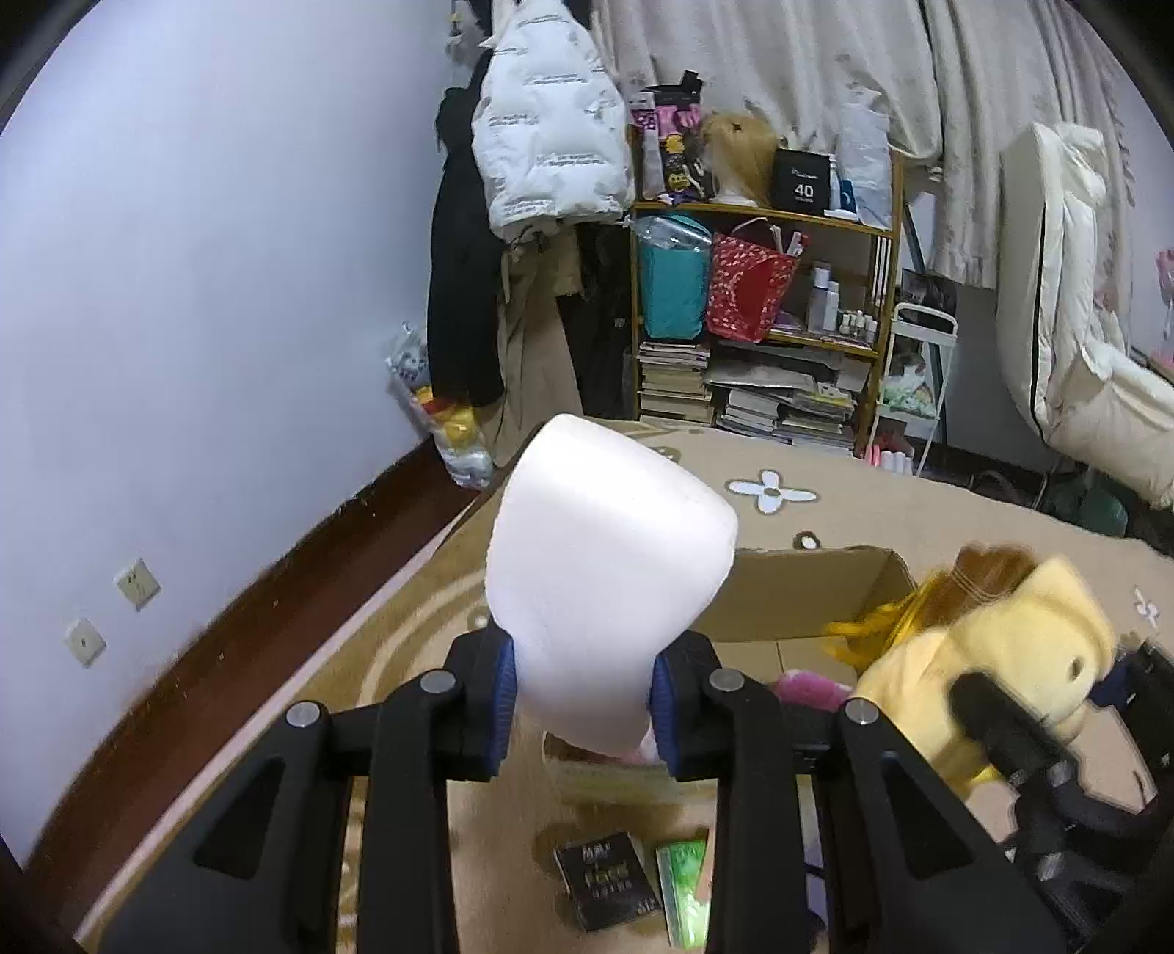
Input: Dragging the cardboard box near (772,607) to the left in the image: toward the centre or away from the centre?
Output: toward the centre
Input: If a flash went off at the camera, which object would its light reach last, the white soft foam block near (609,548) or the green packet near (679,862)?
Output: the green packet
